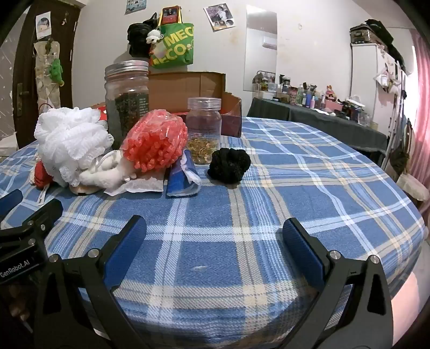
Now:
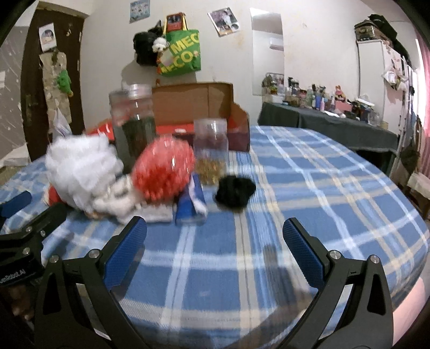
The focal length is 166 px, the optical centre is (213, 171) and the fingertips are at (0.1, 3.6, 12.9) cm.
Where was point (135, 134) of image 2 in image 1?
[127, 109]
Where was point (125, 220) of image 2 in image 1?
[113, 193]
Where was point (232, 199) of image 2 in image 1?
[226, 172]
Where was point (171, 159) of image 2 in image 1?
[165, 129]
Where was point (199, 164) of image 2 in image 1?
[192, 142]
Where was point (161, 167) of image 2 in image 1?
[154, 135]
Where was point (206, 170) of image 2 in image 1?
[198, 149]
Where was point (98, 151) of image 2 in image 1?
[90, 122]
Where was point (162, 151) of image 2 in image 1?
[155, 121]
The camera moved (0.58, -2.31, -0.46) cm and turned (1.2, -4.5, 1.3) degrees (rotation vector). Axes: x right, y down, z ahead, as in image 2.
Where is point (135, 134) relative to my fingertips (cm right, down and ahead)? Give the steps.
Match in image 1: (127, 109)
Lens distortion: too large to triangulate
Depth ≈ 17.4 cm
Right of the camera ≈ -9.1 cm
Down from the camera ≈ -4.2 cm
Offset = (right, down, depth) − fingertips = (-9.1, -4.2, 17.4) − (0.1, 3.6, 12.9) = (-9.2, -7.8, 4.5) cm
Is that point where the fingertips would close? no
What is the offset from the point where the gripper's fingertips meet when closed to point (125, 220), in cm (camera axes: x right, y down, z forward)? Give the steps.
Match in image 1: (113, 193)
Lens distortion: too large to triangulate
Depth ≈ 14.0 cm
Right of the camera ≈ -8.5 cm
Down from the camera ≈ 4.8 cm
Offset = (right, down, depth) − fingertips = (-8.5, 4.8, 14.0) − (0.1, 3.6, 12.9) = (-8.6, 1.2, 1.1) cm
Is that point where the fingertips would close? no
